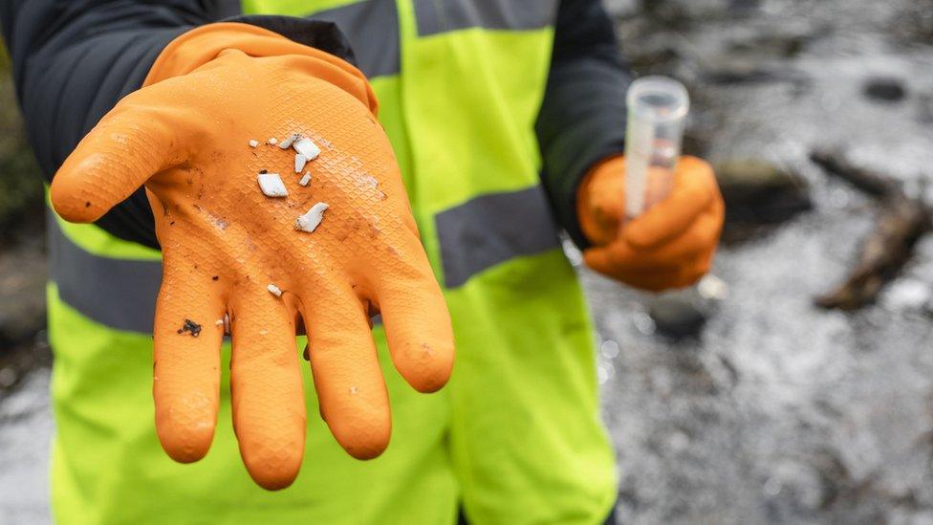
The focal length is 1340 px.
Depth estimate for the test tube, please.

About 832 mm.

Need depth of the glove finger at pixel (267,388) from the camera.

About 576 mm.

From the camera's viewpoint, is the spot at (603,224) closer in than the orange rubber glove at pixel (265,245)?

Nope.

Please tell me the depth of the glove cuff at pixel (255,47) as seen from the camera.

About 640 mm.

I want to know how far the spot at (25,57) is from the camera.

About 686 mm.

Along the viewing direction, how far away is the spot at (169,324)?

About 580 mm.

